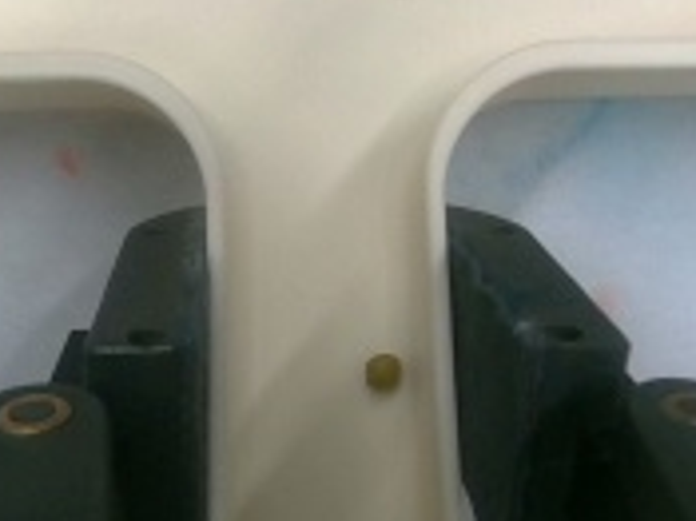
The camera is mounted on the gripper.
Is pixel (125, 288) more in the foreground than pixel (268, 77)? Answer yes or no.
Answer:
yes
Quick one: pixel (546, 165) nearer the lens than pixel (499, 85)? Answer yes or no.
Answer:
no
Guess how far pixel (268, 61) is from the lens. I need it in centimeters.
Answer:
10.5 centimeters
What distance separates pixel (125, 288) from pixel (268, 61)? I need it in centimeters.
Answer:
4.2 centimeters
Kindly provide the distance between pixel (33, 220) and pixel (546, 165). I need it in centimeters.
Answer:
6.6 centimeters
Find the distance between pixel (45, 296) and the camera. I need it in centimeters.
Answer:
10.9 centimeters
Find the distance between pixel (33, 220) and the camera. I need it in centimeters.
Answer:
11.0 centimeters
